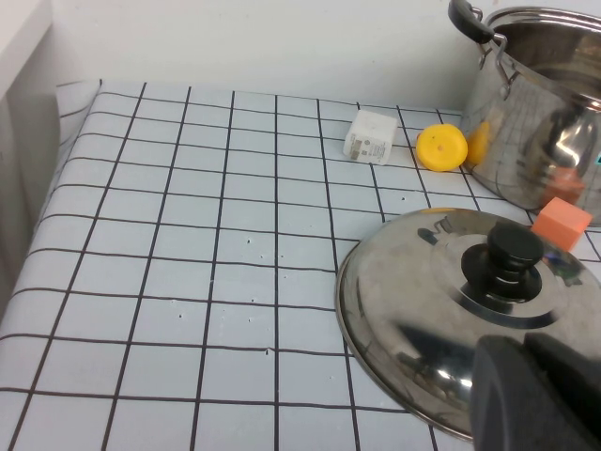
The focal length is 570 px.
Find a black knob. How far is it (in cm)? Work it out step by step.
Location: (516, 249)
Edges: (488, 247), (543, 247)
Apparent size = 543 - 488 = 55 px
True size ≈ 3.5 cm
Depth = focal length * true size / apparent size = 570 * 3.5 / 55 = 36.3 cm
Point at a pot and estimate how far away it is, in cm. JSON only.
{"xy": [531, 119], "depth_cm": 48.3}
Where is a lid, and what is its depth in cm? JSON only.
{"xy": [445, 277], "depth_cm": 37.8}
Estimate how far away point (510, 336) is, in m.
0.35
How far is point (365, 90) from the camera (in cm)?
65.8
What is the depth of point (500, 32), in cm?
56.0
